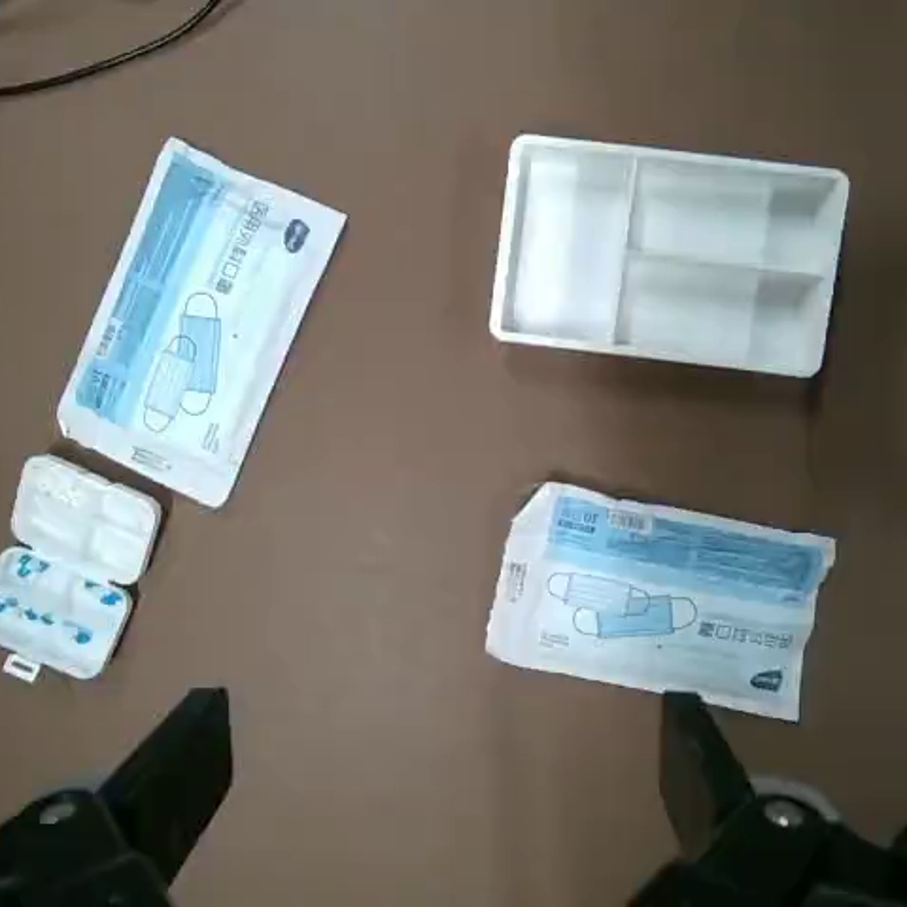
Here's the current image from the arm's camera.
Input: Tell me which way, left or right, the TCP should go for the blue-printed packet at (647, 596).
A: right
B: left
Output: A: right
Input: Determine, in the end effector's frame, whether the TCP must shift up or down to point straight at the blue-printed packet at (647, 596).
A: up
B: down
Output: B: down
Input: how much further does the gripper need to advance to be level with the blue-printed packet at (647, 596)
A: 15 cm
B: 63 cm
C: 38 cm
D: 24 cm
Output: C: 38 cm
